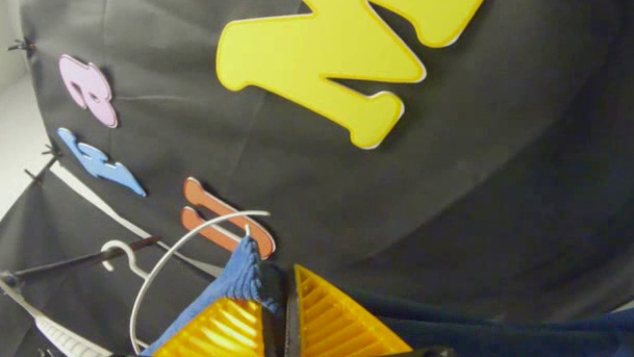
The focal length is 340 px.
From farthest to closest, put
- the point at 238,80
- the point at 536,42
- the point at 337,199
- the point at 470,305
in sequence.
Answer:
the point at 470,305
the point at 337,199
the point at 238,80
the point at 536,42

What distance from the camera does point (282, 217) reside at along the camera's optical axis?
0.72m

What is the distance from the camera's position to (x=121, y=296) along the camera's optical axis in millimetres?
939

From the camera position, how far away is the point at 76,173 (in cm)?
110.0

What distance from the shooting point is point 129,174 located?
887 mm

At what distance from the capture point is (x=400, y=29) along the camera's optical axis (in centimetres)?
34.9

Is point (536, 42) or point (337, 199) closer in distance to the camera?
point (536, 42)

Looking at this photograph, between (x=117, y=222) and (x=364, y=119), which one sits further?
(x=117, y=222)

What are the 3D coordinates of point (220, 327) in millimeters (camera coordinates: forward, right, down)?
(97, -29, 56)

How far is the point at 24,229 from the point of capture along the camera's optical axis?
1.01 metres

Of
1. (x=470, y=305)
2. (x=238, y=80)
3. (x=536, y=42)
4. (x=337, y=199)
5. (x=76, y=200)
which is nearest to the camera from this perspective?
(x=536, y=42)

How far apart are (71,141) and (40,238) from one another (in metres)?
0.54

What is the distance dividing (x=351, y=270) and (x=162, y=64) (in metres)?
0.66

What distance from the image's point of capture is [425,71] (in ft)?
1.24

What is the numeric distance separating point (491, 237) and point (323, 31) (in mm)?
501

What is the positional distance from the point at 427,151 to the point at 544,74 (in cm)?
21.0

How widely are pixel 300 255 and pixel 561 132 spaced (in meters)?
0.64

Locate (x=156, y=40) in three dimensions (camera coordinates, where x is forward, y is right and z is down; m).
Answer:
(0.496, -0.282, -0.274)

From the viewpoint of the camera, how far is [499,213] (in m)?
0.52

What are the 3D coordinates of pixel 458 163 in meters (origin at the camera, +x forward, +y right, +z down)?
(0.464, 0.209, -0.019)

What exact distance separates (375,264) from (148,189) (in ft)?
2.21

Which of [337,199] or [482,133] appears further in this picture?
[337,199]

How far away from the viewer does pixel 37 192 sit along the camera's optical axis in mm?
1067
